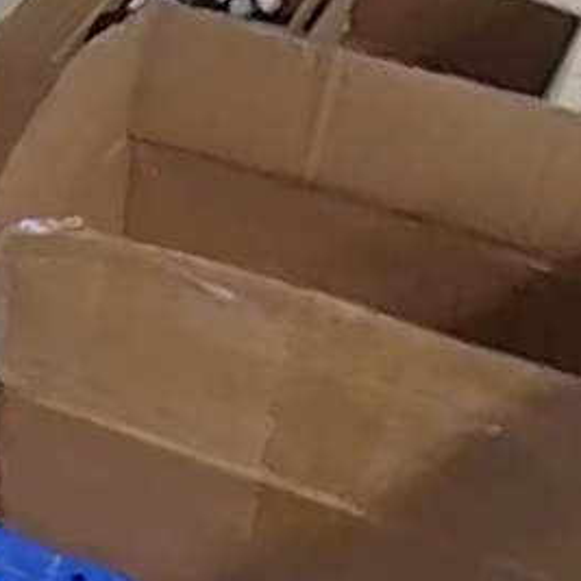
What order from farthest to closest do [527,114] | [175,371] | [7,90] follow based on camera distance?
[7,90], [527,114], [175,371]

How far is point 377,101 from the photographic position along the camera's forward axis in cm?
106.8

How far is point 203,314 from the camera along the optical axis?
0.871 m

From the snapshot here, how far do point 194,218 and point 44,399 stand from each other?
0.261m

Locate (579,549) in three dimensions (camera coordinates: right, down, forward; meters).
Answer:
(0.187, 0.168, 0.898)

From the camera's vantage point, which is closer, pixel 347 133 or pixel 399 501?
pixel 399 501

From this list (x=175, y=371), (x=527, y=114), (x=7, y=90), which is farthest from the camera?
(x=7, y=90)

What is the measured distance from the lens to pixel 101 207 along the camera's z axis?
1.081m

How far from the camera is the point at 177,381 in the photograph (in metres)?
0.913

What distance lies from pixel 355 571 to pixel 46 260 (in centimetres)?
33.1

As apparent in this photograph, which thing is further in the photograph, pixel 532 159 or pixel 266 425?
pixel 532 159

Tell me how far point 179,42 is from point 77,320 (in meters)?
0.264

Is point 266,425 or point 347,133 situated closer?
point 266,425

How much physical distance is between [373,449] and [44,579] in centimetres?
32.9

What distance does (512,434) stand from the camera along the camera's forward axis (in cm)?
86.1

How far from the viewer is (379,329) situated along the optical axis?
2.746 ft

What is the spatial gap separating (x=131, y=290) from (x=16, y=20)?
81.1 centimetres

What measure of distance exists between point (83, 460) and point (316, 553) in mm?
184

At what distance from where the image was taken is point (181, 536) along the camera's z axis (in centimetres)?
101.4

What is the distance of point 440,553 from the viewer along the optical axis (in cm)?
95.0

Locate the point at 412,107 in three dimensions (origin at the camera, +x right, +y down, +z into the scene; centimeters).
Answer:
(9.7, -14.7, 106.6)

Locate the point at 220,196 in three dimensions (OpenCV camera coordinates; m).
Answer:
(-0.059, -0.080, 1.121)

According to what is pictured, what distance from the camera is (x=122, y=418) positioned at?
939 millimetres
